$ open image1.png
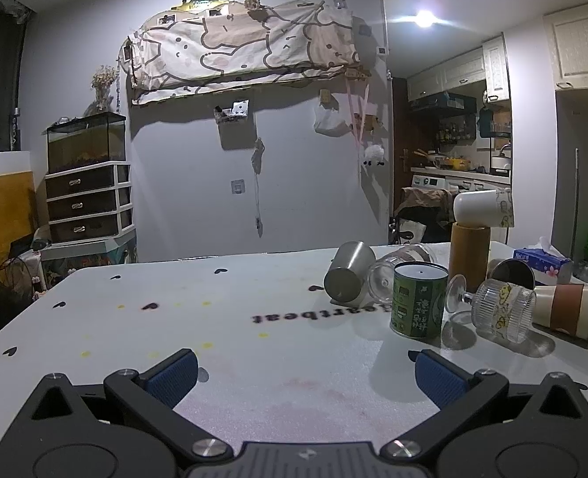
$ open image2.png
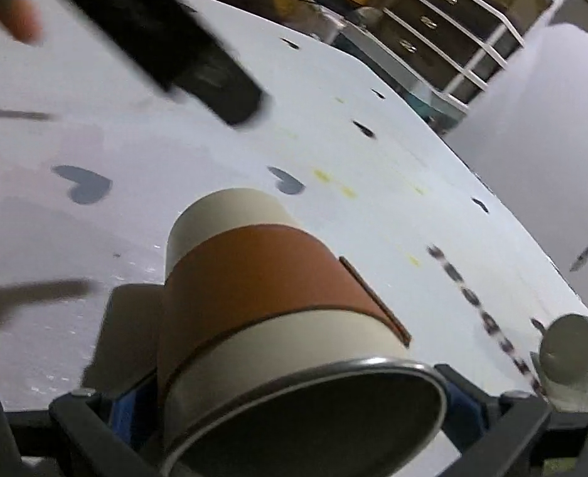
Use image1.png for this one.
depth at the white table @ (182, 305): 493 millimeters
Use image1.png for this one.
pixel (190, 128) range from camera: 1205 millimeters
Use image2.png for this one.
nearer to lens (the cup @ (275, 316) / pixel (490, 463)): Pixel (490, 463)
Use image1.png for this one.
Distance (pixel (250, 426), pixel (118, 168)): 1108 millimeters
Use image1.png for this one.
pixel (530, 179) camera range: 1557 millimeters
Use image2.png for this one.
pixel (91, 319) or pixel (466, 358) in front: Pixel (91, 319)
